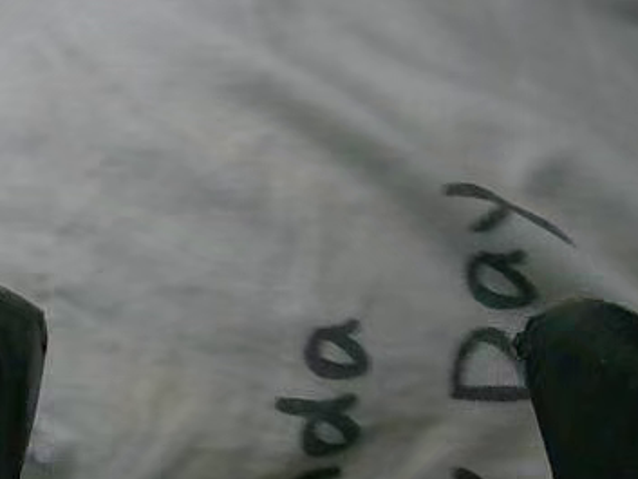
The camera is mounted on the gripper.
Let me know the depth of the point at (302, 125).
Around 188 millimeters.

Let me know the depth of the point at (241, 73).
Around 195 millimeters.

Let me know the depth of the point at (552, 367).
Around 99 millimeters.

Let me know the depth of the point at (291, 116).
Around 189 millimeters.

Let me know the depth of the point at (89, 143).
Around 185 millimeters.

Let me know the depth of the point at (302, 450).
Around 170 millimeters.

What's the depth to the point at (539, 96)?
Around 211 millimeters.

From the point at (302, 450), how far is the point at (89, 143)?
Around 93 millimeters.

